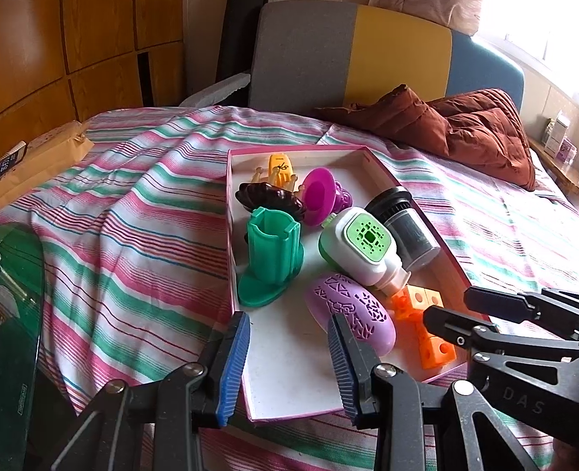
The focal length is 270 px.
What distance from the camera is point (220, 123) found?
0.452 m

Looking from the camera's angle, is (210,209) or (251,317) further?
(210,209)

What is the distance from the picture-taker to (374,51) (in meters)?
0.753

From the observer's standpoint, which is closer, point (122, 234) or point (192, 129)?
point (122, 234)

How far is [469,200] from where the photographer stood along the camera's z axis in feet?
1.117

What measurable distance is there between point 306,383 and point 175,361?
0.090 meters

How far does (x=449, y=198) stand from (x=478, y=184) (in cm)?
15.3

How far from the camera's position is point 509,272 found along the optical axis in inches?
9.43

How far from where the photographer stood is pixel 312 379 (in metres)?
0.155

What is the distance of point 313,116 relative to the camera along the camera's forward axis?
0.532 metres

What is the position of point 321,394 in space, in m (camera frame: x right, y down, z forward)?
(0.021, 0.101, 0.148)

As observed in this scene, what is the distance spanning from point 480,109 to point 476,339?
0.711m

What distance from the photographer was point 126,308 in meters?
0.184

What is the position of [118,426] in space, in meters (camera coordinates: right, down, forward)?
(-0.045, 0.049, 0.045)

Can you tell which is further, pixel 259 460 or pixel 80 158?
pixel 80 158

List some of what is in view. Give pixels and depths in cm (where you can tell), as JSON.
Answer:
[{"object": "brown quilt", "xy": [463, 128], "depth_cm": 43.6}, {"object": "dark jar", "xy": [411, 224], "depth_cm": 20.7}, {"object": "pink-edged white box", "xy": [290, 375], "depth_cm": 15.7}, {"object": "tan parcel", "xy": [30, 167]}, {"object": "green cup-shaped holder", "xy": [272, 256], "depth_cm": 18.2}]

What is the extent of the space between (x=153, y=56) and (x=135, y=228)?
1.099 metres

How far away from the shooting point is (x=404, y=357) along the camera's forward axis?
0.542 feet
